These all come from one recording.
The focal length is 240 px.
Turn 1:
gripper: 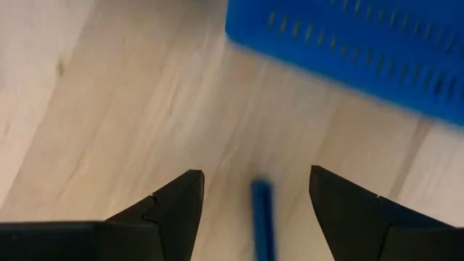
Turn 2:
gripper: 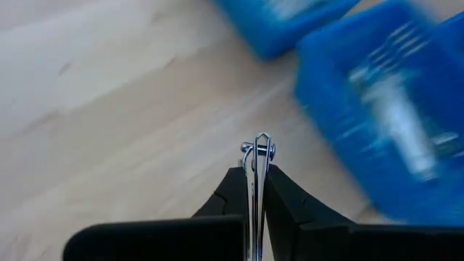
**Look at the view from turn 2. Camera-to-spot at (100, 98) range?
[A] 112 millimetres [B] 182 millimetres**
B

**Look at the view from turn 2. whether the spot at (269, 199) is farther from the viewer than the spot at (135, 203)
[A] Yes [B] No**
B

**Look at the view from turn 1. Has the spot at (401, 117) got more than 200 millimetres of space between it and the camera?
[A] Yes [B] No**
B

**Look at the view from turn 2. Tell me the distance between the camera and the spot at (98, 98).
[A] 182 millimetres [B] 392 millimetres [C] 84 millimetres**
A

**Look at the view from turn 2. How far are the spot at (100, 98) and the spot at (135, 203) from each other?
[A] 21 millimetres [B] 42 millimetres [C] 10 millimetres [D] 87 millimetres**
D

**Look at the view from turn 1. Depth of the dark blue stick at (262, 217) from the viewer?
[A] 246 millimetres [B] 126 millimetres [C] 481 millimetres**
B

